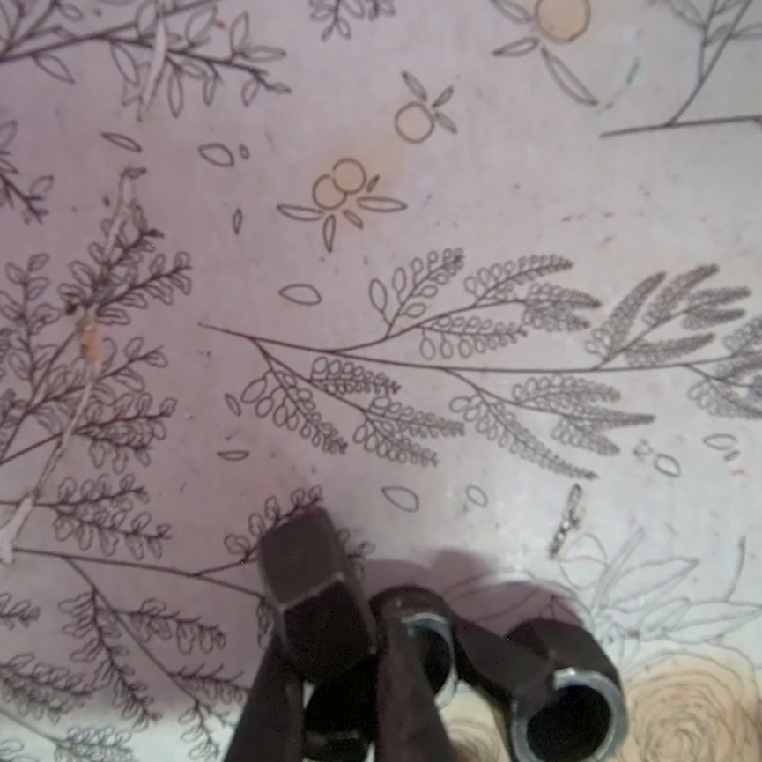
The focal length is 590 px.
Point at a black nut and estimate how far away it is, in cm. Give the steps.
Position in the image: (321, 611)
Opposite edges: (272, 613), (356, 578)
Size in pixels = √((356 − 272)² + (613 − 578)²) = 91 px
Real size ≈ 1.2 cm
Distance from the camera = focal length × real size / size in pixels = 590 × 1.2 / 91 = 7.8 cm
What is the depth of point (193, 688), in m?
0.104
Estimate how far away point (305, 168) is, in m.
0.092
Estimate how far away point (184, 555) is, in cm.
10.0
